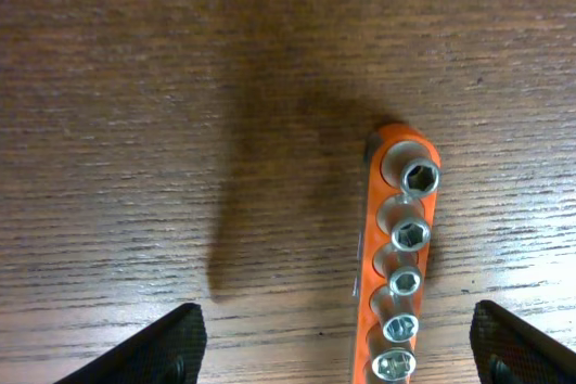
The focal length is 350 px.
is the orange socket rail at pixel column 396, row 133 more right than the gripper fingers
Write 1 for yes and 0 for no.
1

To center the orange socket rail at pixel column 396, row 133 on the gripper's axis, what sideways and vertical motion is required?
0.013 m to the right, 0.050 m up

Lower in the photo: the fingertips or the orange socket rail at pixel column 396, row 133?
the fingertips

